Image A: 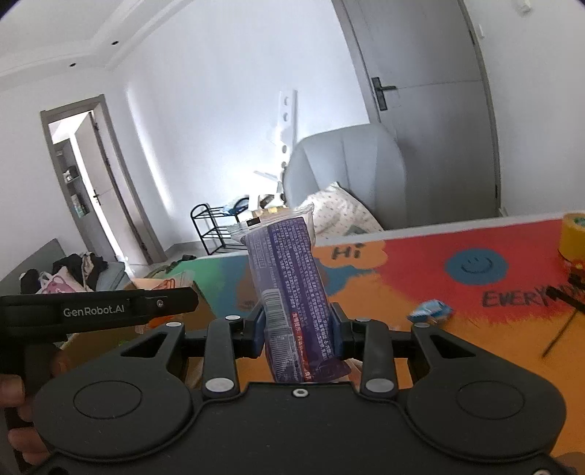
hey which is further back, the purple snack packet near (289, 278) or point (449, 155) Point (449, 155)
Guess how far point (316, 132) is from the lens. 1.87 meters
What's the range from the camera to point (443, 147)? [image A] 1.62 meters
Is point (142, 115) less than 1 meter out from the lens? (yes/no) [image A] No
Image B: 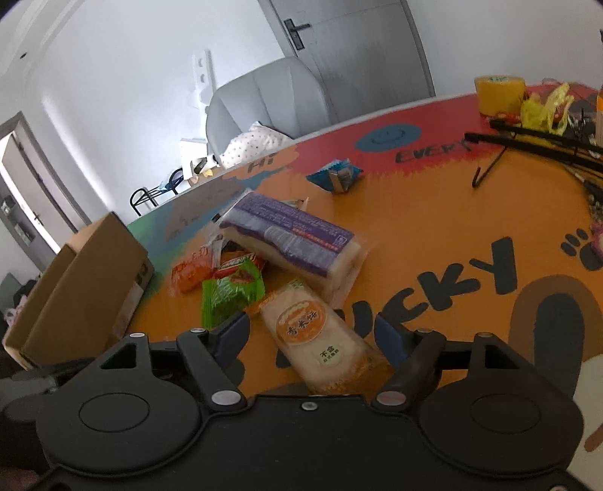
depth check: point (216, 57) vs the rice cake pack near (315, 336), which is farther Point (216, 57)
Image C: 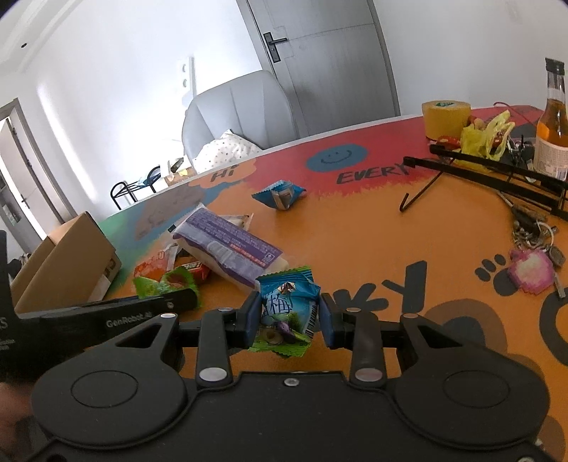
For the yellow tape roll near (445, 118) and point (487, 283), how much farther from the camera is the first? 0.15 meters
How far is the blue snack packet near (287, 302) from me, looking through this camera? 0.13 meters
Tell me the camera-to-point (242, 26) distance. 1.42 meters
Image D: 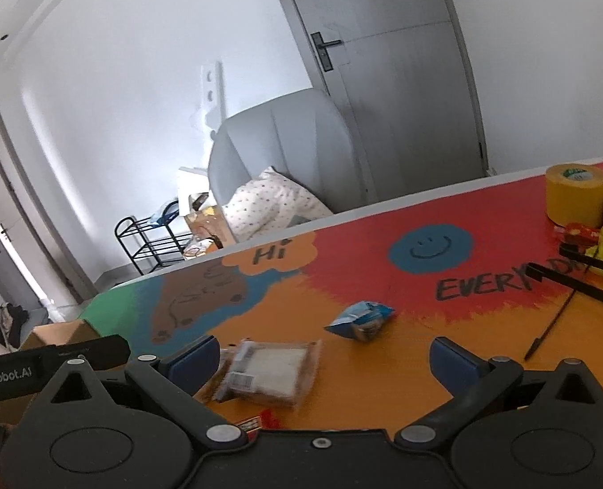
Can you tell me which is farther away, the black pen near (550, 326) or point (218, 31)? Point (218, 31)
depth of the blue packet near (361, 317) 0.25 meters
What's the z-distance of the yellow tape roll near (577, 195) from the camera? 0.25 meters
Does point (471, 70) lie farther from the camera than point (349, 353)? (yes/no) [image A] Yes
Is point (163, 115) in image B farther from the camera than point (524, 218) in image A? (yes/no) Yes
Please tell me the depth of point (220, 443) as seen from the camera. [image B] 0.04 meters
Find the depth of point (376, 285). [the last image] 0.33 meters
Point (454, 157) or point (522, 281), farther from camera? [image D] Point (454, 157)
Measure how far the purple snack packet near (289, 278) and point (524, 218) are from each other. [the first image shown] 0.50 meters
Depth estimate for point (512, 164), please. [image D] 1.36 meters
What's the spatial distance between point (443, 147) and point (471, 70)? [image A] 0.61 meters
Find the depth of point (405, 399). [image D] 0.21 meters
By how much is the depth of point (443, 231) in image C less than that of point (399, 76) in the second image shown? 1.38 meters
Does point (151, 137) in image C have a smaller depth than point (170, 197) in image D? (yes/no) Yes
